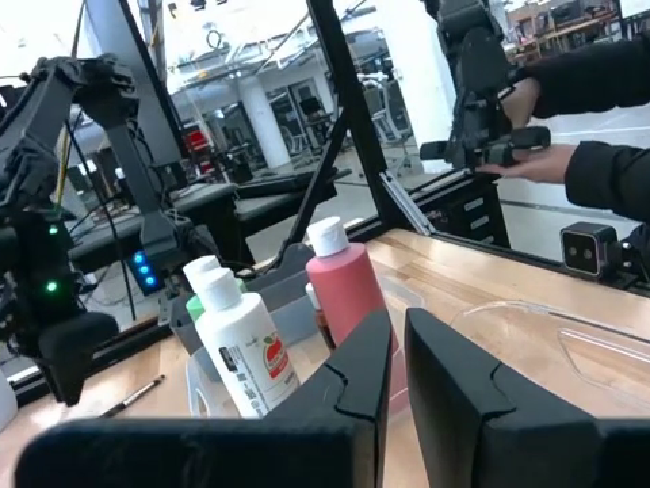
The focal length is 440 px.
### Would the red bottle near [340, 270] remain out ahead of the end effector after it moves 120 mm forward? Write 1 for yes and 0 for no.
1

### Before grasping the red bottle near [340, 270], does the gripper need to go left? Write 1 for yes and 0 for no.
1

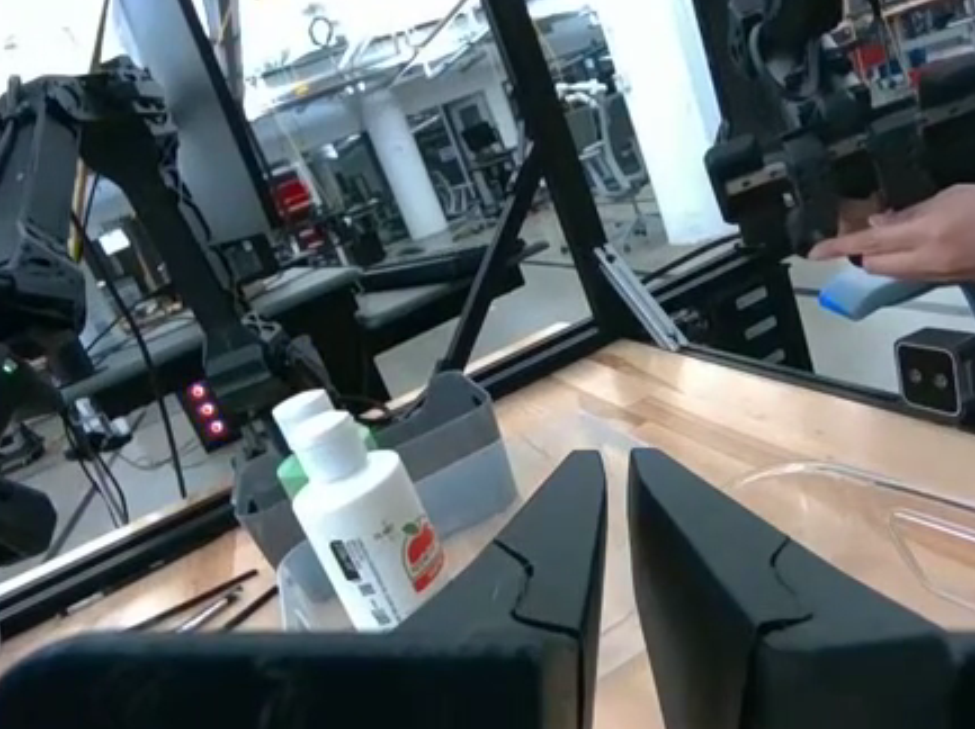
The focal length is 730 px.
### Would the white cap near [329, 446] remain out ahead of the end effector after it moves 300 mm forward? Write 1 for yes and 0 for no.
0

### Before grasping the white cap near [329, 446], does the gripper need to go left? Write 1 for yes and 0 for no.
1

